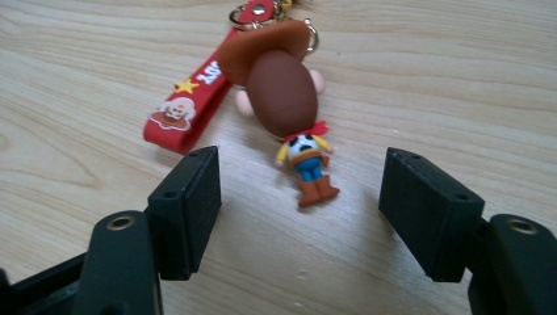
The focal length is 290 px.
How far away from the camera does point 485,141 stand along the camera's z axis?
123 millimetres

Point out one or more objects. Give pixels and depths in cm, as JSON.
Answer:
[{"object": "red strap", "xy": [191, 104], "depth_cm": 11.8}, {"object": "cowboy figure keychain", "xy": [289, 112], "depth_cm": 10.3}]

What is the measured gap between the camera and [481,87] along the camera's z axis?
138 millimetres

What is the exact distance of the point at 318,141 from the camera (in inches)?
4.27

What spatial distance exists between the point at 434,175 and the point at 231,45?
3.19 inches

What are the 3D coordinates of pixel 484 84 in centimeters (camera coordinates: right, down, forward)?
(10.1, -3.6, 13.9)

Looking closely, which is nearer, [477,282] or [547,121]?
[477,282]

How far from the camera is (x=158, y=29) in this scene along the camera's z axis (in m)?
0.160

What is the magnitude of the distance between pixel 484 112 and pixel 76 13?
22.7cm

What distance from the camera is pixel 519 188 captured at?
0.112 m

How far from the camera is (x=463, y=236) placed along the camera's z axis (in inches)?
2.58

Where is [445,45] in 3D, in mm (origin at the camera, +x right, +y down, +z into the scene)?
(90, -60, 153)

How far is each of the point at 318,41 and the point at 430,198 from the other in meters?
0.111

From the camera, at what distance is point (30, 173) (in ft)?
0.382

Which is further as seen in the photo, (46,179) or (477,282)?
(46,179)

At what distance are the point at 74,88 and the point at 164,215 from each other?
116mm

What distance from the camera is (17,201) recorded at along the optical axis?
0.363 ft

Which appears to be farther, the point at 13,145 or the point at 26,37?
the point at 26,37
